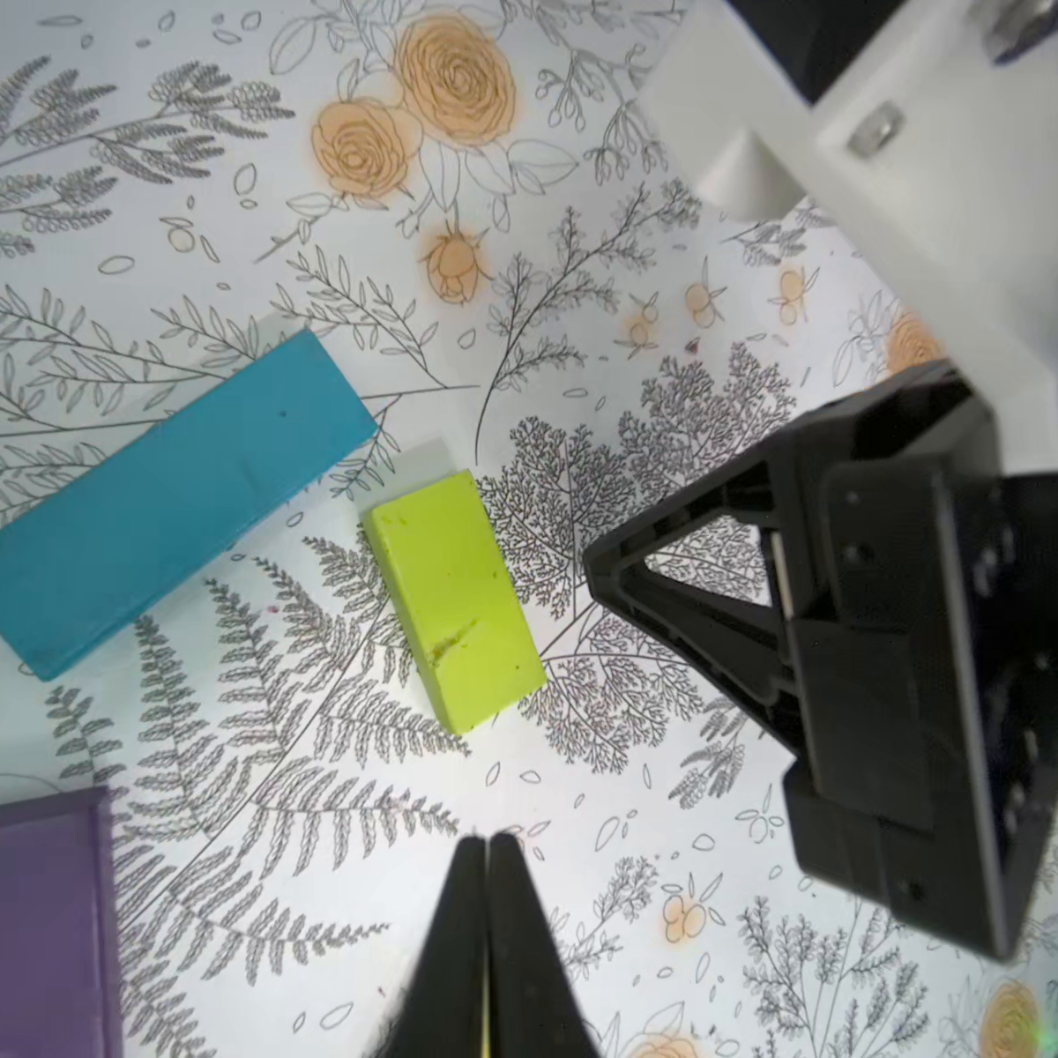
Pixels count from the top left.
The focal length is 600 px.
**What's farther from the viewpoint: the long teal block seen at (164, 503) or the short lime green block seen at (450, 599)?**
The more distant is the short lime green block.

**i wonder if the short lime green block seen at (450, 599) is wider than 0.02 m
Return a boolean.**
true

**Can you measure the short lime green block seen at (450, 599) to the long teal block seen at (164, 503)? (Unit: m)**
It comes to 0.07 m.

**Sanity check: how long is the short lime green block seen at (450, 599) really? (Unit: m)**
It comes to about 0.06 m.

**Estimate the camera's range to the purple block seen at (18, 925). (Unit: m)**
It's about 0.12 m away.

